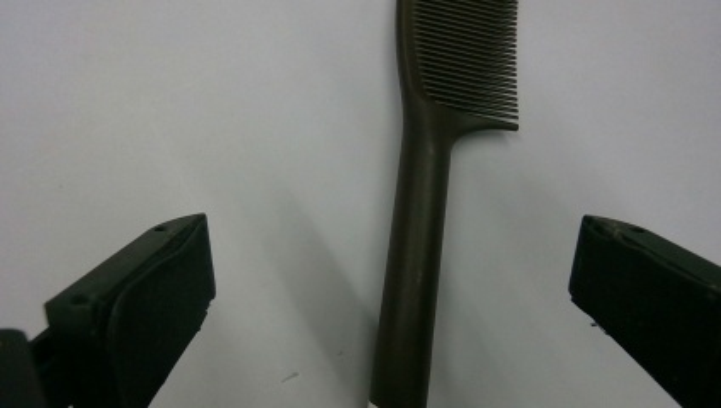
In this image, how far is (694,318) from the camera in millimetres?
62

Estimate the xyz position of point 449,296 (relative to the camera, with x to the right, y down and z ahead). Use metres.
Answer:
(0.034, 0.035, 0.138)

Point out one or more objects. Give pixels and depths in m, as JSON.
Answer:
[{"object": "handle", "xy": [417, 255], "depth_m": 0.124}]

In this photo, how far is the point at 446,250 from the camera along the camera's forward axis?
0.141 metres

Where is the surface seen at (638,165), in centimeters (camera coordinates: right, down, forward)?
(11.3, -1.5, 14.8)

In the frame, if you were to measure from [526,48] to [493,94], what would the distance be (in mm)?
30

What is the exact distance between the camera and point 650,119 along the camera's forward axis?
15.1 centimetres

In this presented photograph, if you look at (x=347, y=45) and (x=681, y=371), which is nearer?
(x=681, y=371)

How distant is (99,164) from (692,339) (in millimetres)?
182

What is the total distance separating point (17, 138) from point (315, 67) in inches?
4.72

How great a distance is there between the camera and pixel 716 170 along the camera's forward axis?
0.148 meters

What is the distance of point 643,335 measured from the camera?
0.237 feet

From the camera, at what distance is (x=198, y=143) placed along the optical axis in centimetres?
14.5

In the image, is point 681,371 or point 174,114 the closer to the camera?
point 681,371

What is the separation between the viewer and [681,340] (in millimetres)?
65

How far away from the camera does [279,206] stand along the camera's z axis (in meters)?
0.142

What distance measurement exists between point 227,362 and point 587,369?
132 mm
